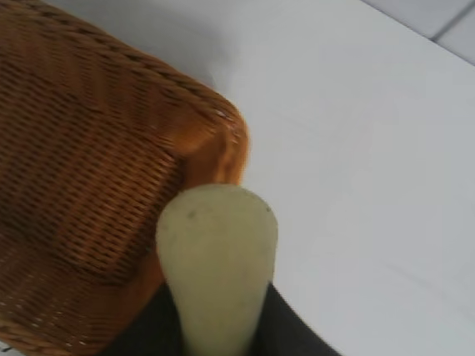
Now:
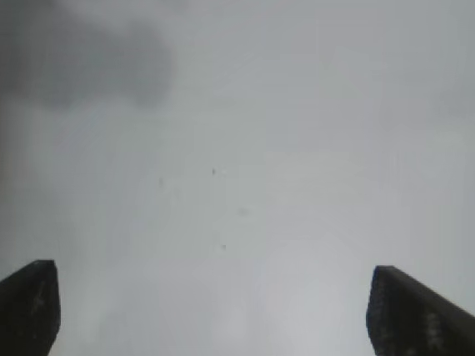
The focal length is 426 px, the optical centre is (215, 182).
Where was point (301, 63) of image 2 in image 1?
out of view
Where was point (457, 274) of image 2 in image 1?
out of view
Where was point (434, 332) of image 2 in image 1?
on the gripper
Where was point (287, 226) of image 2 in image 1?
out of view
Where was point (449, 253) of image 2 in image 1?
out of view
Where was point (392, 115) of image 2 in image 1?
out of view
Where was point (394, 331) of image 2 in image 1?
on the gripper
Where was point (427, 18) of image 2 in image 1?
out of view
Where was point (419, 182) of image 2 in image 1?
out of view
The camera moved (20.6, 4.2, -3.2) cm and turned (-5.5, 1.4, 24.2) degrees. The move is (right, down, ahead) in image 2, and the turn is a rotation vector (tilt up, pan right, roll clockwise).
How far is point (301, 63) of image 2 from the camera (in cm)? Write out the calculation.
Match in image 1: out of view, so can't triangulate
Estimated depth: about 35.5 cm
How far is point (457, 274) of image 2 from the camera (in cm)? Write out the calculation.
Match in image 1: out of view, so can't triangulate
Estimated depth: about 36.1 cm
